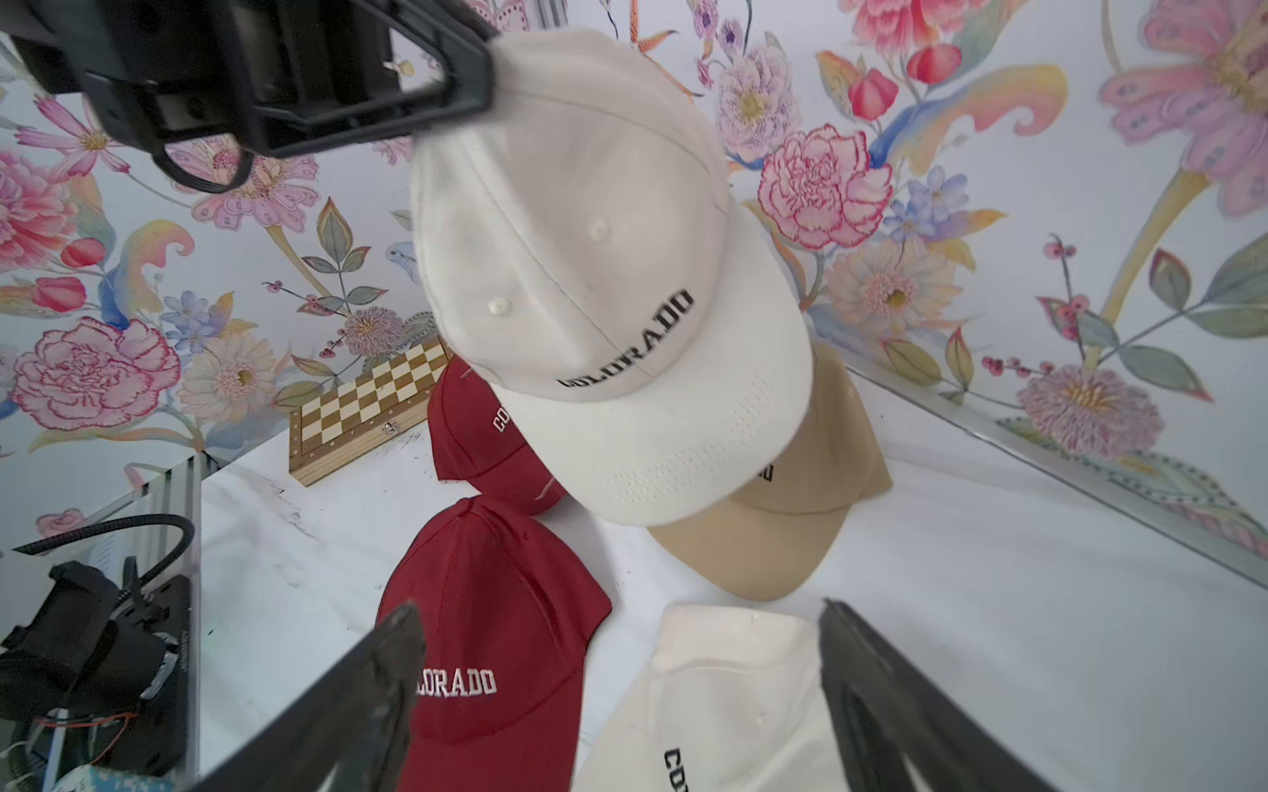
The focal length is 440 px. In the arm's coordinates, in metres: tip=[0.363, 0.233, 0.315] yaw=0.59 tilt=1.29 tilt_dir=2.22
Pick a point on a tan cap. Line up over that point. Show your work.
Tan cap: at (755, 542)
Spot straight below the gripper: below the image
Gap right in the image ≈ 0.066 m
Gap up in the image ≈ 0.158 m
Image right, in the arm's axes = (cos(yaw), sin(yaw)) = (cos(0.59), sin(0.59)) = (0.831, 0.556)
Image up, in the arm's axes = (-sin(yaw), cos(yaw)) = (-0.556, 0.831)
Move = gap right × image right + gap up × image up = 0.066 × (0.831, 0.556) + 0.158 × (-0.556, 0.831) = (-0.033, 0.168) m
New position = tip + move = (0.363, 0.233) + (-0.033, 0.168) = (0.330, 0.401) m
Distance to move = √((-0.033)² + 0.168²) = 0.171 m
Lined up to begin with (within 0.02 m)? 0.171 ≥ 0.02, so no
